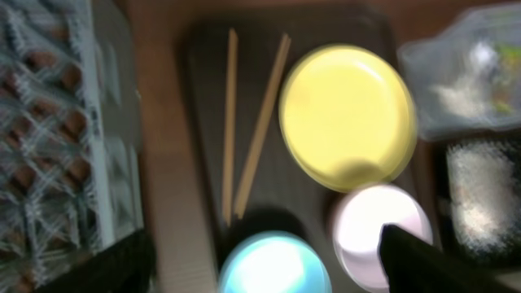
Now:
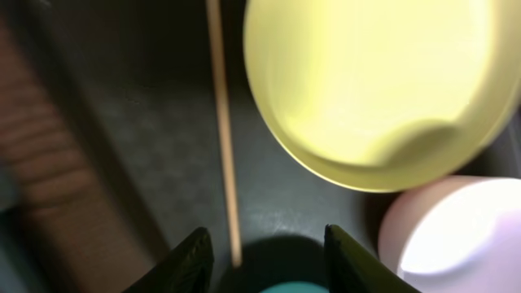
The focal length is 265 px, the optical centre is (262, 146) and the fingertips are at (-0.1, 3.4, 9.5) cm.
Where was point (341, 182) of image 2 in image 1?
[315, 178]
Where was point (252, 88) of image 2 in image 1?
[281, 127]
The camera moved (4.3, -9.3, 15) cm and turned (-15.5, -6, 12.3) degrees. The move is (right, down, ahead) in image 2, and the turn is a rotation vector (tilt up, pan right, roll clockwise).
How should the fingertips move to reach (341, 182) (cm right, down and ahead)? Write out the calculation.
In image 1: (315, 178)
Lens distortion: small
Corrected for the turn = (315, 178) rotated by (15.5, 6, -12.3) degrees = (343, 91)
Parallax in y = 91 - 182 = -91 px
Pixels from centre = 91 - 146 = -55 px
Depth = (focal length * move down - pixels from centre * move ahead) / parallax = (265 * (-9.3) - (-55) * 15) / (-91) = (-2464.5 - (-825)) / (-91) = -1639.5 / (-91) = 18.0 cm
Right of the camera = (x - centre x) * depth / focal length = (341 - 262) * 18.0 / 265 = 5.4 cm
Down from the camera = (y - centre y) * depth / focal length = (182 - 146) * 18.0 / 265 = 2.4 cm
From the fingertips = (right, down, depth) - fingertips = (5.4, 2.4, 18.0) - (-0.1, 3.4, 9.5) = (5.5, -1.0, 8.5) cm
Between the fingers? no
